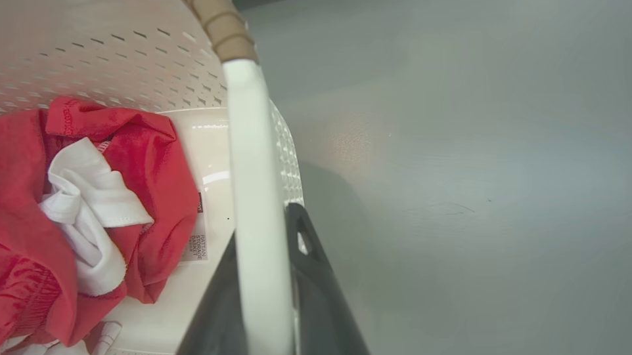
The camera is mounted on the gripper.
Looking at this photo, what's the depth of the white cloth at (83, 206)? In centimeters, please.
around 17.8 cm

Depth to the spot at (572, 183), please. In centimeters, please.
around 20.2 cm

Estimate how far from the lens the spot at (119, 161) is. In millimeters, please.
around 208 mm

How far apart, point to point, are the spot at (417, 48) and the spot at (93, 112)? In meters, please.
around 0.219 m

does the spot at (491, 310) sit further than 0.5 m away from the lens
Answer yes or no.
no

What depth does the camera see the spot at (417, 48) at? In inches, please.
around 9.1 in

